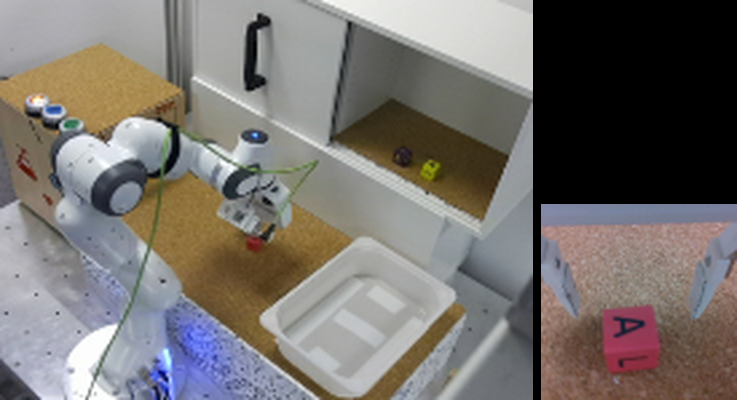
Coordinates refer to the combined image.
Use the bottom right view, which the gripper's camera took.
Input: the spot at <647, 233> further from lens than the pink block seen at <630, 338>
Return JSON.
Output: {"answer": true}
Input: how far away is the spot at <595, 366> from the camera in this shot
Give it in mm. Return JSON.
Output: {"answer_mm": 182}
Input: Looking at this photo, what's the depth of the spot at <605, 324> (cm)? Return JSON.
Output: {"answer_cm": 15.7}
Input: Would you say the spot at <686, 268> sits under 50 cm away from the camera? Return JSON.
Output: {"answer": true}
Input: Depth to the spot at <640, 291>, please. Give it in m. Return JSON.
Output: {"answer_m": 0.227}
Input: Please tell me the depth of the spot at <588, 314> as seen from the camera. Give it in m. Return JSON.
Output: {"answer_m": 0.210}
